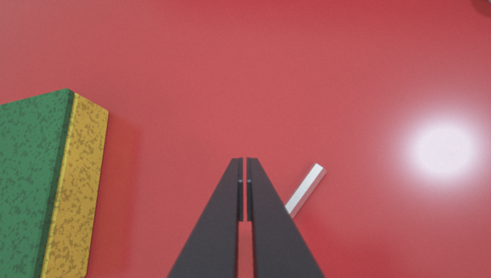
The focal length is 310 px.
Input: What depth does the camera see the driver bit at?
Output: About 154 mm.
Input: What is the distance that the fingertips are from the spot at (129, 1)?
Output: About 225 mm.
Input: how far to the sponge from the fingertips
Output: About 129 mm.
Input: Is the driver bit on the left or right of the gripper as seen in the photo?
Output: Right.
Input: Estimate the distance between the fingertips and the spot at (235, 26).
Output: About 141 mm.
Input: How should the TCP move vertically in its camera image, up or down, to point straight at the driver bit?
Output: Down.
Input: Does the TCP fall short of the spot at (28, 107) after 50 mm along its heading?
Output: Yes.
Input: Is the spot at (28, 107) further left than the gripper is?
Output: Yes.
